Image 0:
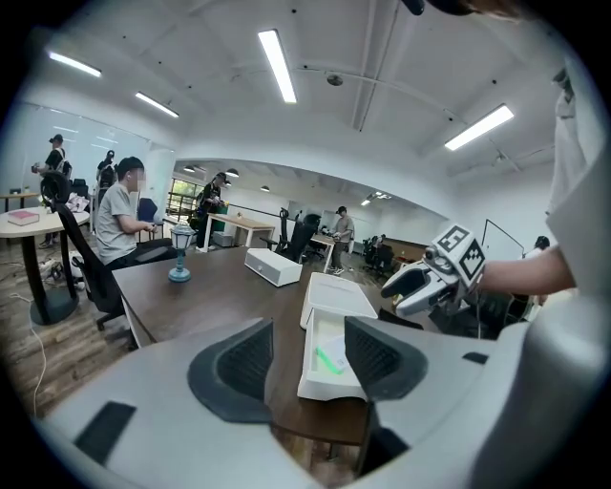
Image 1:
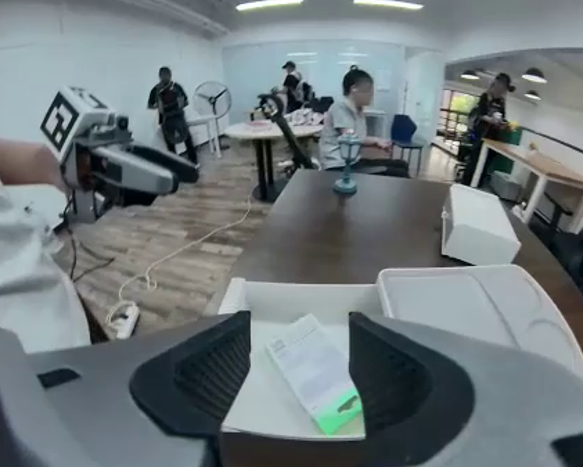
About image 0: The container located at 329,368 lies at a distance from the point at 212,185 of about 316cm.
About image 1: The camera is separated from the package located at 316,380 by 21cm.
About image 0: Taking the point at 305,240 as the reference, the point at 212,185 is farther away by 57cm.
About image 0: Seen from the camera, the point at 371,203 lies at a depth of 467cm.
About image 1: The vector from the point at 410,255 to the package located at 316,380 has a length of 31cm.
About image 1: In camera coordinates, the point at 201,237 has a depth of 169cm.
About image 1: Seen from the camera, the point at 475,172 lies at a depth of 194cm.
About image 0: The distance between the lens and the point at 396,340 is 6cm.
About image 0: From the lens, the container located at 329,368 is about 23cm away.
